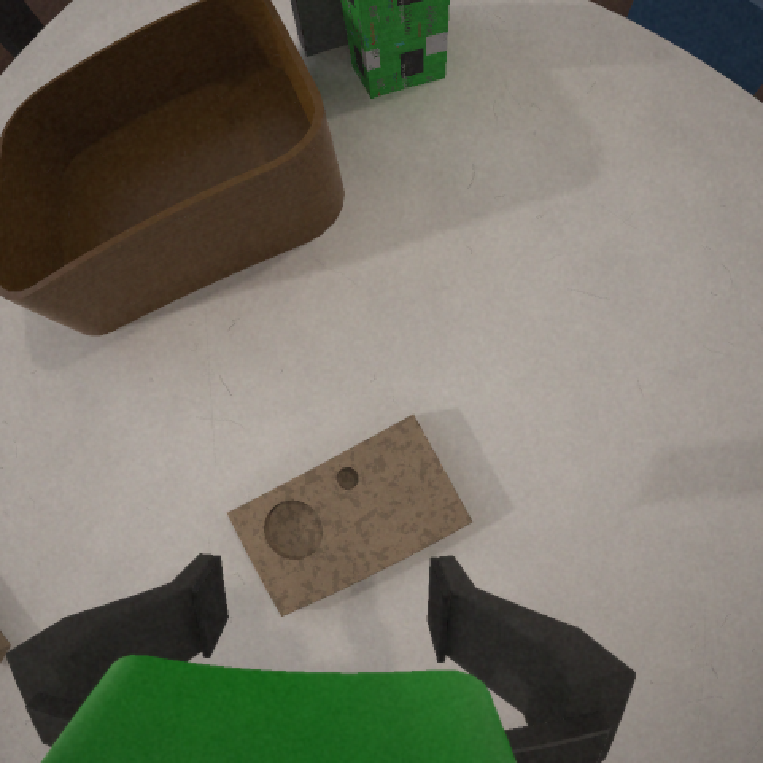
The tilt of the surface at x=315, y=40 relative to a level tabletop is 74 degrees.
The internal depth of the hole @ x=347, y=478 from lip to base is 0.6 centimeters.
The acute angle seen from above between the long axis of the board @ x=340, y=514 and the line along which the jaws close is 28 degrees.
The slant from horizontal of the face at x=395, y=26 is 90 degrees.
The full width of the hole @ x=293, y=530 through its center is 2.6 centimeters.
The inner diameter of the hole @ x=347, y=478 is 0.9 centimeters.
